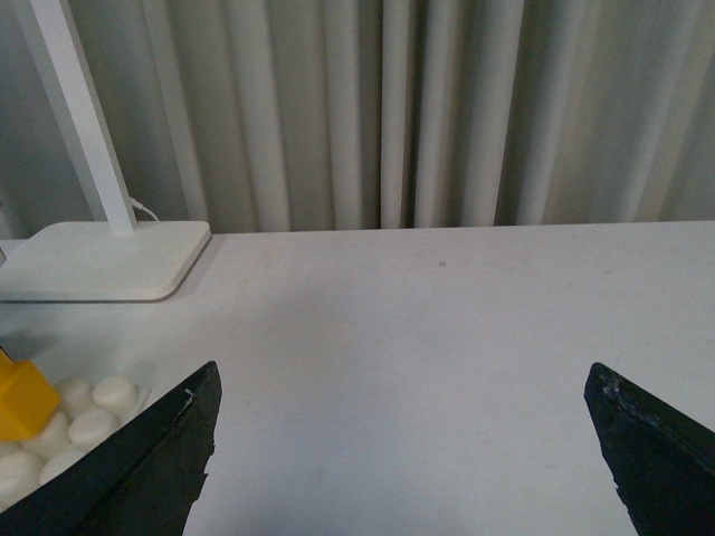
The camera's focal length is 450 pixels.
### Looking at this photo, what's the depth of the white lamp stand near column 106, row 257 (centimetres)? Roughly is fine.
49 centimetres

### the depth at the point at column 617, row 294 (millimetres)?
436 millimetres

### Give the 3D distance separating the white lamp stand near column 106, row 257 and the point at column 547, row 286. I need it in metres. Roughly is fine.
0.47 metres

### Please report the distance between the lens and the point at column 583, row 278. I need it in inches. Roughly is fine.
18 inches

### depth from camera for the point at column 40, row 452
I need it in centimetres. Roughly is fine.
27 centimetres

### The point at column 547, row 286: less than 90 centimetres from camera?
Yes

